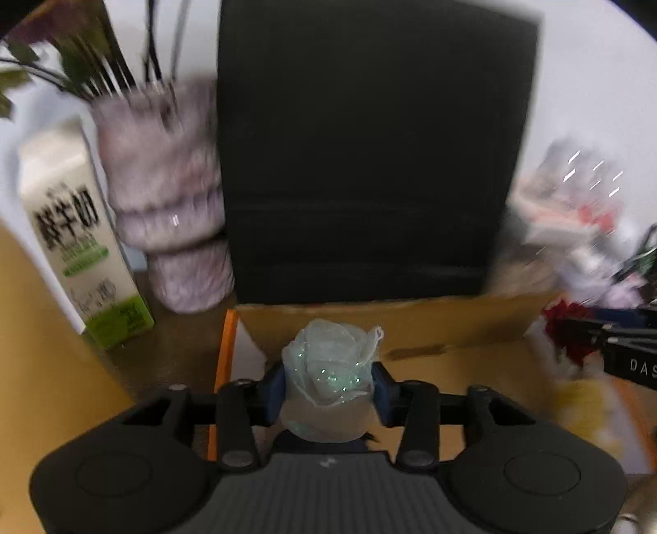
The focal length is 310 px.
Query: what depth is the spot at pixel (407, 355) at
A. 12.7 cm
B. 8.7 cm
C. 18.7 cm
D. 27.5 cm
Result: D.
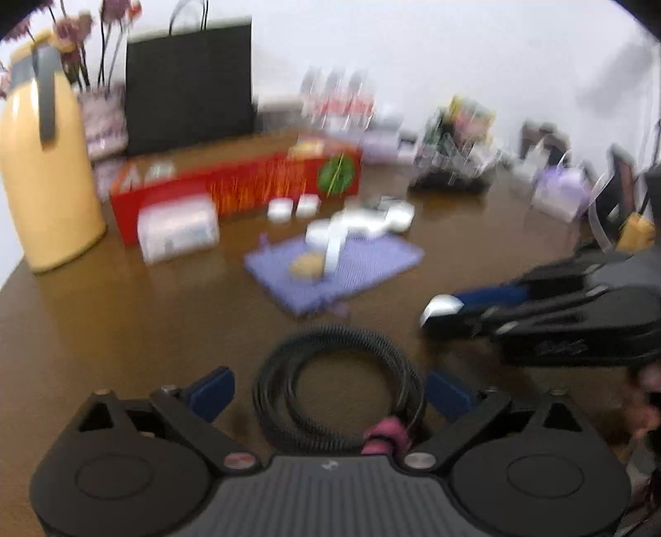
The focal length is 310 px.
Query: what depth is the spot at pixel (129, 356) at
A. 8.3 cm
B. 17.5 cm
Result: B.
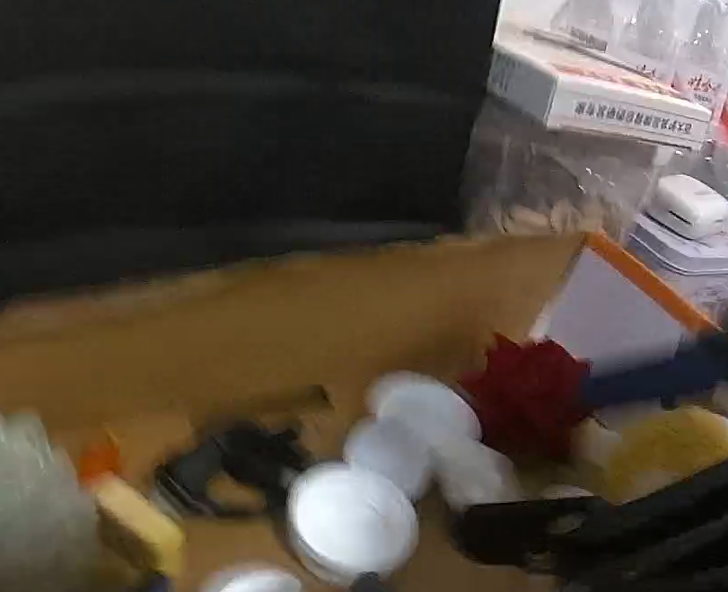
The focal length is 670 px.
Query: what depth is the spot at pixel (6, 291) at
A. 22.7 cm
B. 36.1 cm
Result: A.
